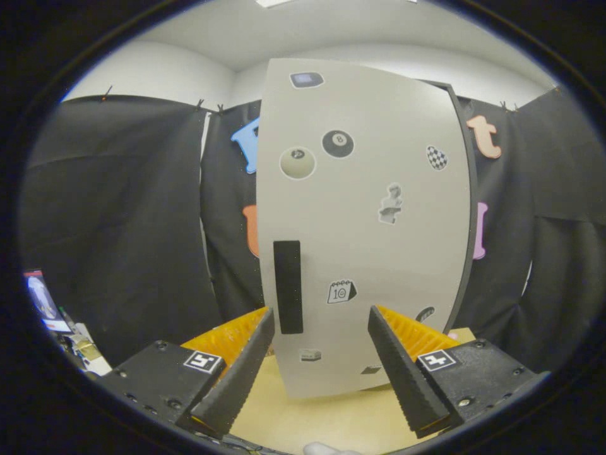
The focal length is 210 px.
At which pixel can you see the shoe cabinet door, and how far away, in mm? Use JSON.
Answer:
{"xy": [365, 220], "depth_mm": 266}

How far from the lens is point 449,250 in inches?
11.12

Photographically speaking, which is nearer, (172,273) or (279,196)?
(279,196)

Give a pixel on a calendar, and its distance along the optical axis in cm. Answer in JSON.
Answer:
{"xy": [341, 291], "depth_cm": 27.4}

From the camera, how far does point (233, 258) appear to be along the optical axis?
997 mm

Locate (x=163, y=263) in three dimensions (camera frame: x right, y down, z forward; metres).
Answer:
(-0.645, 0.178, 0.781)

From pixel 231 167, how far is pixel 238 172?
0.050 meters

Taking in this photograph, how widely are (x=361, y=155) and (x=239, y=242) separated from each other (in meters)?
0.841

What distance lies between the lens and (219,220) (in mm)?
964

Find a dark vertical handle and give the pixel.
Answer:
(288, 286)

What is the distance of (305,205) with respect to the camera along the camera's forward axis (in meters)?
0.259

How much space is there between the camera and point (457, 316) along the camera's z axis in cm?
79.6

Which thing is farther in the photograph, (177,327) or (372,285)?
(177,327)

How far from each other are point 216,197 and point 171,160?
13.30 inches

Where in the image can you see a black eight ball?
[338,143]

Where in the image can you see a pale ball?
(297,162)

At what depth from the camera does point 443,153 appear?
0.265m

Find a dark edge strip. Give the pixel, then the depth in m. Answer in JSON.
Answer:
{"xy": [473, 208], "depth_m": 0.279}

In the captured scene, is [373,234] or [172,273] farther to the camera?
[172,273]

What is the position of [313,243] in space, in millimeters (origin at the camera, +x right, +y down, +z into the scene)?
(13, 24, 264)

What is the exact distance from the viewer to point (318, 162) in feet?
0.832

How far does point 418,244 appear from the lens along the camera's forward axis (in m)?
0.276

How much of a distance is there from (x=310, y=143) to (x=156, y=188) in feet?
2.867
